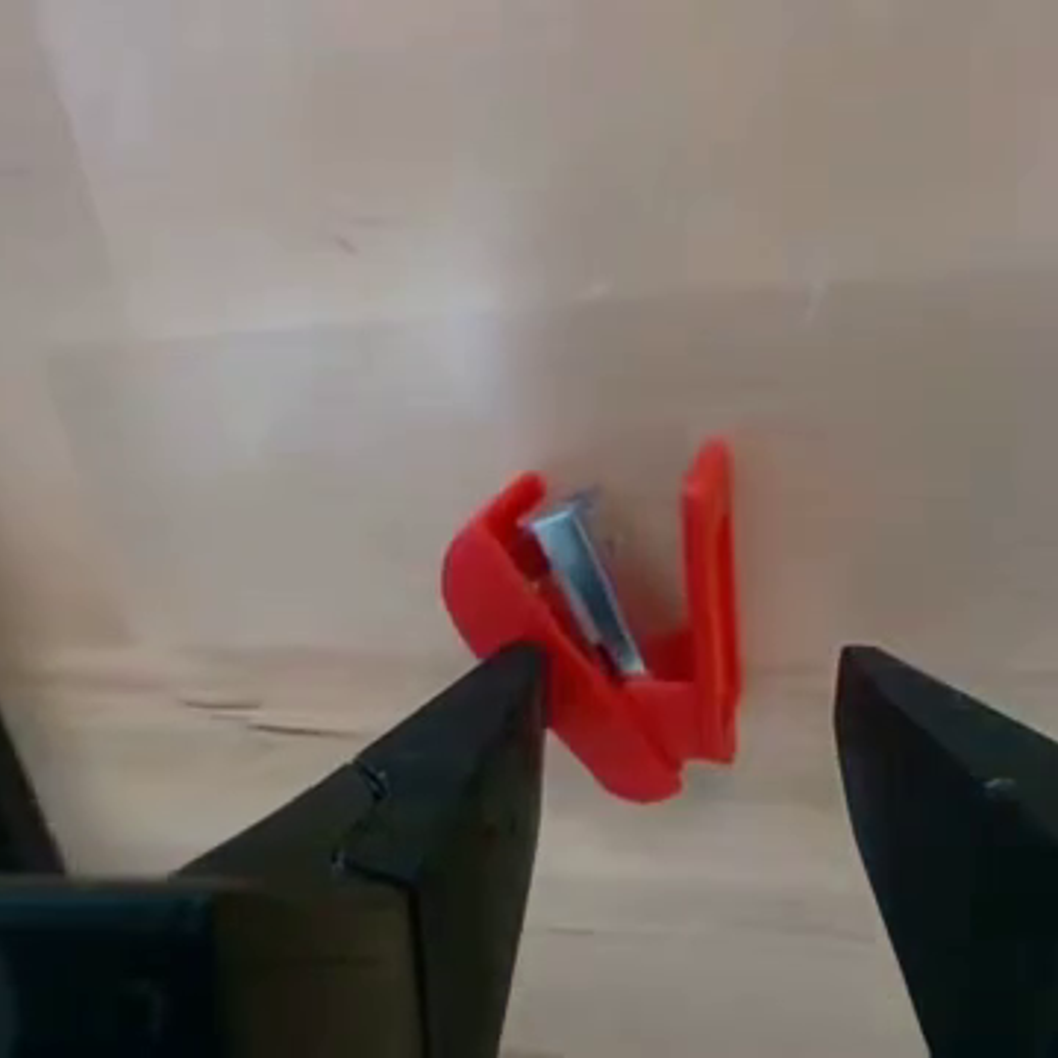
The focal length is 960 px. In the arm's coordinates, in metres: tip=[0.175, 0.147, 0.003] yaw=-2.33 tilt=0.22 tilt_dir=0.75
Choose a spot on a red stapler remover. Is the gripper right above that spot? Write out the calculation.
Red stapler remover: at (609, 621)
Going straight down, the gripper lands at: (690, 697)
Error right in the picture ≈ -0.010 m
Error up in the picture ≈ 0.009 m
Picture right, in the arm's axes = (cos(yaw), sin(yaw)) = (cos(-2.33), sin(-2.33)) = (-0.688, -0.725)
Picture up, in the arm's axes = (-sin(yaw), cos(yaw)) = (0.725, -0.688)
Move = error right × picture right + error up × picture up = -0.010 × (-0.688, -0.725) + 0.009 × (0.725, -0.688) = (0.013, 0.001) m
New position = tip + move = (0.175, 0.147) + (0.013, 0.001) = (0.188, 0.148) m
Length of the move = √(0.013² + 0.001²) = 0.013 m
Lined up (within 0.02 m)? 0.013 < 0.02, so yes
